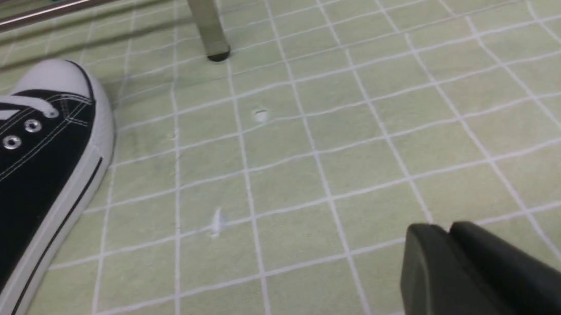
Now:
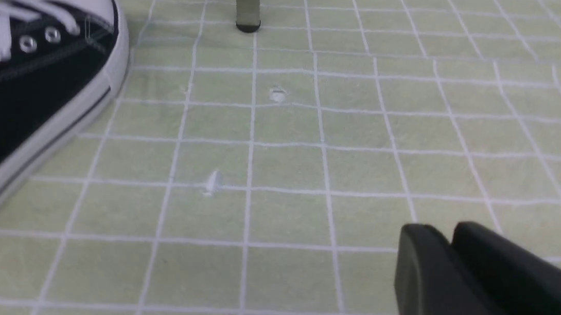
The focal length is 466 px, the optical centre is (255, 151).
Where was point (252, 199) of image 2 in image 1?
[258, 227]
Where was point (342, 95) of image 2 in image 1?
[323, 96]
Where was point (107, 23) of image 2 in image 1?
[83, 96]
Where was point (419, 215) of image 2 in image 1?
[424, 195]
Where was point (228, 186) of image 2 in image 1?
[233, 221]
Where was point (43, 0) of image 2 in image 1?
[17, 94]
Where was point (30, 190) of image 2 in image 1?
[51, 278]
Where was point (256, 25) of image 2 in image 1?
[226, 52]
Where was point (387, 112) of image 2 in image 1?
[371, 100]
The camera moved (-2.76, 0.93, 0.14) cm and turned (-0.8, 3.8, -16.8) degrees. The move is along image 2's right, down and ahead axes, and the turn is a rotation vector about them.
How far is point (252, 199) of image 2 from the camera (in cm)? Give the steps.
In image 1: (258, 227)
Lens distortion: small
Corrected for the turn = (258, 227) rotated by (0.8, -3.8, 16.8) degrees = (206, 214)
Shift in x = 206 − 252 = -46 px
Pixels from centre = 206 − 255 = -49 px
Depth = (focal length × move right − pixels from centre × move ahead) ÷ shift = (466 × (-2.76) − (-49) × 0.14) ÷ (-46) = (-1286.16 − (-6.86)) ÷ (-46) = -1279.3 ÷ (-46) = 27.8 cm
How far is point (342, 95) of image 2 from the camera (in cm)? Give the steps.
In image 1: (323, 96)
Lens distortion: small
Corrected for the turn = (323, 96) rotated by (0.8, -3.8, 16.8) degrees = (306, 107)
Shift in x = 306 − 342 = -36 px
Pixels from centre = 306 − 255 = 51 px
Depth = (focal length × move right − pixels from centre × move ahead) ÷ shift = (466 × (-2.76) − 51 × 0.14) ÷ (-36) = (-1286.16 − 7.14) ÷ (-36) = -1293.3 ÷ (-36) = 35.9 cm
